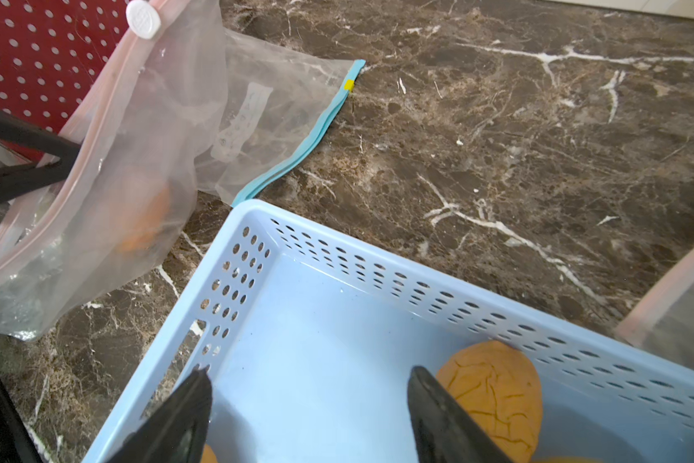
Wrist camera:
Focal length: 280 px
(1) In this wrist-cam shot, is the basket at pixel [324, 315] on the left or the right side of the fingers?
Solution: My answer: right.
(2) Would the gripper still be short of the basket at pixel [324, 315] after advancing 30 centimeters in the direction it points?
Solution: no
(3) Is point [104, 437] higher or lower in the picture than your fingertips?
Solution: In the picture, point [104, 437] appears lower than the fingertips.
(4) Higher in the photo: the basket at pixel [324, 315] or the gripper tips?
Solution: The basket at pixel [324, 315] is higher in the photo.
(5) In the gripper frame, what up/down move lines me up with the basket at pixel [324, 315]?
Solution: Shift 9.3 centimeters down.
